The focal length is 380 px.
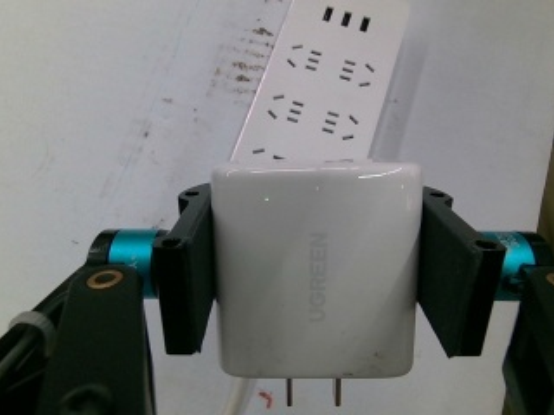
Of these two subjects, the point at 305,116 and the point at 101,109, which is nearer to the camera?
the point at 305,116

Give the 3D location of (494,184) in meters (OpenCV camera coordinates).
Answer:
(0.159, -0.017, 0.273)

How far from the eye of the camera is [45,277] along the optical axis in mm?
263

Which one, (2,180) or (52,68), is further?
(52,68)

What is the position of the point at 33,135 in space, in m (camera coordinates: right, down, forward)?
(-0.187, -0.055, 0.288)

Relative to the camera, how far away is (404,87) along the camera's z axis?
0.292 meters

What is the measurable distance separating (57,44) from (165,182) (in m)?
0.154

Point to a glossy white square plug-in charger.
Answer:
(314, 267)

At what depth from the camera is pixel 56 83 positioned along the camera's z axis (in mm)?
298

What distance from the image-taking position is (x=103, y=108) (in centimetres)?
29.2

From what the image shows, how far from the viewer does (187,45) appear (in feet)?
0.996

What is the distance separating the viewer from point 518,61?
0.296 meters

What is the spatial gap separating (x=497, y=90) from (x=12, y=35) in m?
0.394

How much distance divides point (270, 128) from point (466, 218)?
6.03 inches

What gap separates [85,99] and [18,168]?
0.073 metres

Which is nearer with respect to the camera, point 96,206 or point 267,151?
point 267,151

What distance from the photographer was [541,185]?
27.2cm

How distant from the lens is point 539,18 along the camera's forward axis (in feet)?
1.000
